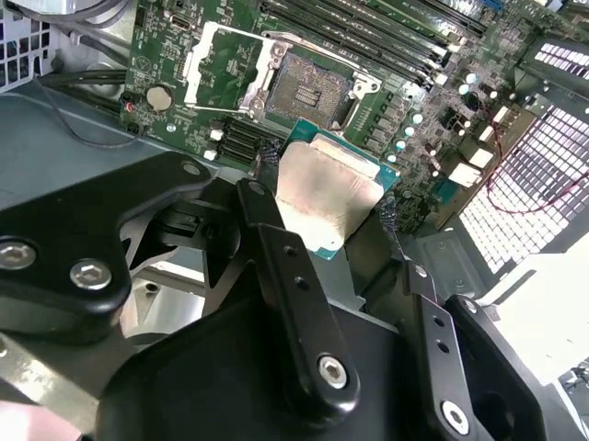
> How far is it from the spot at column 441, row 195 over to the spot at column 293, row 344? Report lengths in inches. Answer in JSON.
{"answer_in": 12.7}
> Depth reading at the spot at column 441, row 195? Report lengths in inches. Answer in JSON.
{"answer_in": 13.7}
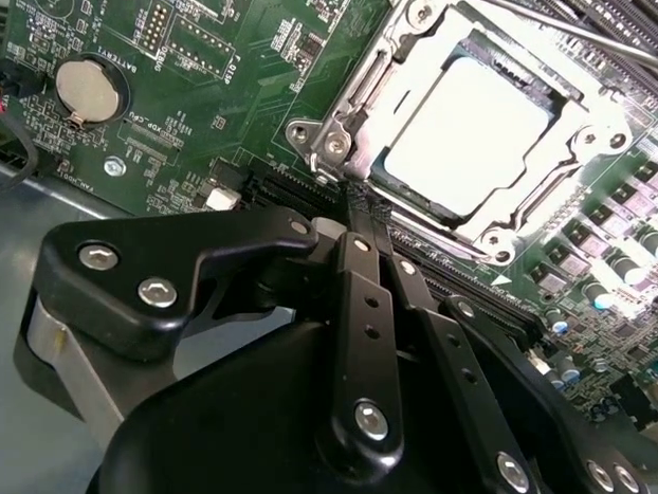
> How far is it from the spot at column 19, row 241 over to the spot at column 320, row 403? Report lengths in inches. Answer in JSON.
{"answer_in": 5.6}
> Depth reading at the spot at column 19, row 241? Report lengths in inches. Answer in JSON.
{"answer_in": 5.9}
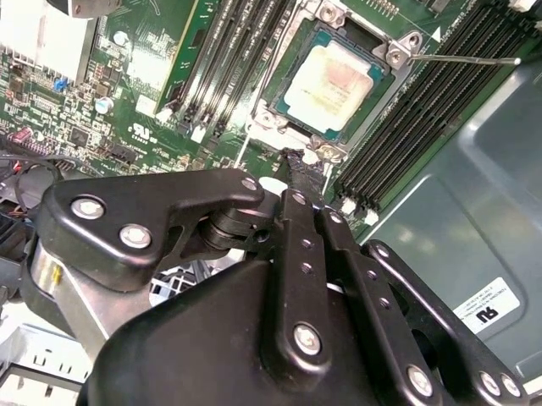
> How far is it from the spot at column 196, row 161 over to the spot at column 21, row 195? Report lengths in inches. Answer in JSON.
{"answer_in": 5.5}
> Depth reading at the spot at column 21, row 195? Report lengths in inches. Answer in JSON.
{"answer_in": 9.9}
